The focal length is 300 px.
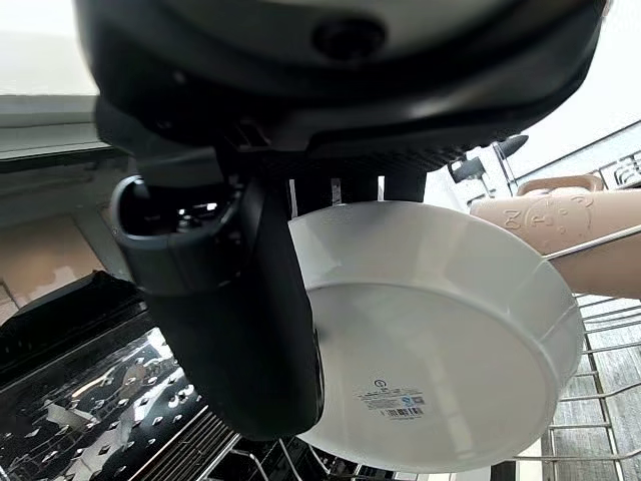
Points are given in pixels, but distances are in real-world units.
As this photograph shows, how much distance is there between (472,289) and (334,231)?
4.2cm

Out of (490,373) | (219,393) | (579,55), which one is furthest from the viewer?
(490,373)

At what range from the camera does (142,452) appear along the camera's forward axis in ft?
0.610

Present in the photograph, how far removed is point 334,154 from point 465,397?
100mm

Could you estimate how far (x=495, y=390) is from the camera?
0.103m

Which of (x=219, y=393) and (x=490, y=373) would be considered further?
(x=490, y=373)

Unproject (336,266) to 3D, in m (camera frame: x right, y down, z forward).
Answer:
(0.005, 0.004, 0.091)

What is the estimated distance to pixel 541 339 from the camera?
0.292 feet

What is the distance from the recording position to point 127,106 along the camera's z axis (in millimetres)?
52

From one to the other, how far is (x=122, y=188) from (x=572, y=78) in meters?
0.084

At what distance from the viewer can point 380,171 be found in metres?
0.080

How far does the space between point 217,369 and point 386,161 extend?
6.1 centimetres

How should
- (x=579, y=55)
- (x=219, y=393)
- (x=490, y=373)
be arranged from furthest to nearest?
(x=490, y=373)
(x=219, y=393)
(x=579, y=55)

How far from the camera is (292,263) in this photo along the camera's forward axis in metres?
0.070

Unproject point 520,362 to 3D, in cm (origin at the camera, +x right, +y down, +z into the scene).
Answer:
(6.1, 3.3, 9.2)

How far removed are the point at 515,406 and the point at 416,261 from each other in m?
0.067

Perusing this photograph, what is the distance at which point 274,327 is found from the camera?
64 millimetres

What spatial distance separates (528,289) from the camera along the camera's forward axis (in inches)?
3.57

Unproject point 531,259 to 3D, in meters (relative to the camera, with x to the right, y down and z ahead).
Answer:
(0.064, 0.002, 0.092)

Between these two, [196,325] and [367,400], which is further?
[367,400]

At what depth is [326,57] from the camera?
0.156ft

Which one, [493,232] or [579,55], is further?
[493,232]

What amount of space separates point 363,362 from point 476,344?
0.039m
